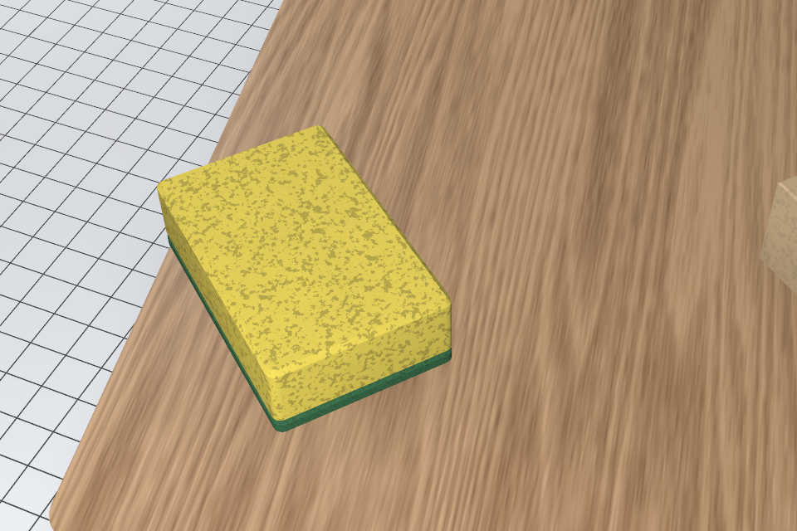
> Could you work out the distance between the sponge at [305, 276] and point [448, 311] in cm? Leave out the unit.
5.5
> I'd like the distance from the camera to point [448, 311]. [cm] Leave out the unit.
50.0
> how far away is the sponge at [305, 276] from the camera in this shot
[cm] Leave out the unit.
50.7
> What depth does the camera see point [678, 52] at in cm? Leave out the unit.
64.6
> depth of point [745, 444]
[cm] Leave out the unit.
49.2
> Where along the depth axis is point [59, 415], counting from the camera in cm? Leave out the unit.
51.3
